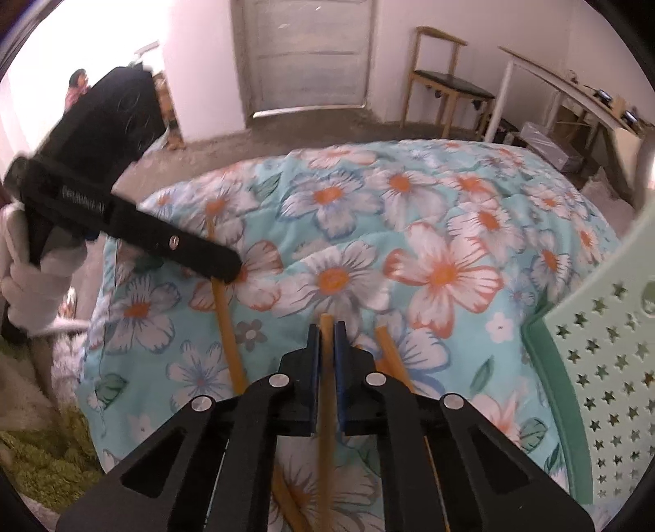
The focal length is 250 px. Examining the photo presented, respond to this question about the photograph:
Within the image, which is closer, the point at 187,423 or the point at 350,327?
the point at 187,423

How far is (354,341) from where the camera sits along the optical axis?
0.12 m

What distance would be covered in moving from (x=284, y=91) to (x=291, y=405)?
1753 mm

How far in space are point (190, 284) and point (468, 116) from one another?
6.580ft

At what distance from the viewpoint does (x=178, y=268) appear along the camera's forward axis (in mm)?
148

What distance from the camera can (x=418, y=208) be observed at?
0.17 meters

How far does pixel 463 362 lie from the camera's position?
11.2cm

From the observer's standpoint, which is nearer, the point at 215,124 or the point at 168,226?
the point at 168,226

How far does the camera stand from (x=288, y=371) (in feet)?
0.29

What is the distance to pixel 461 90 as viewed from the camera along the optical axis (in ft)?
2.77

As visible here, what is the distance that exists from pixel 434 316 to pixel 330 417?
7.6 centimetres

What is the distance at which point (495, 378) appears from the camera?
103 mm

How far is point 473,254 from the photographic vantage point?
14.3cm

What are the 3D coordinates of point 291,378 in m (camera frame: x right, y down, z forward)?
(-0.011, 0.036, 0.078)

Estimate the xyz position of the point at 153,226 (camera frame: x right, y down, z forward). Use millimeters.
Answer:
(-82, -21, 100)

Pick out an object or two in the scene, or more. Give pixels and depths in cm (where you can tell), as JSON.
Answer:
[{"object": "green rug", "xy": [37, 450]}, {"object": "wooden chair", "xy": [446, 82], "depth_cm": 88.8}, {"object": "white table", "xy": [563, 86]}, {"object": "mint green perforated utensil holder", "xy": [605, 368]}, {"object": "door", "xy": [307, 53], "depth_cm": 112.1}]

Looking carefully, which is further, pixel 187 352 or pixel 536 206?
pixel 536 206

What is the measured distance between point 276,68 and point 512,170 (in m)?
1.57
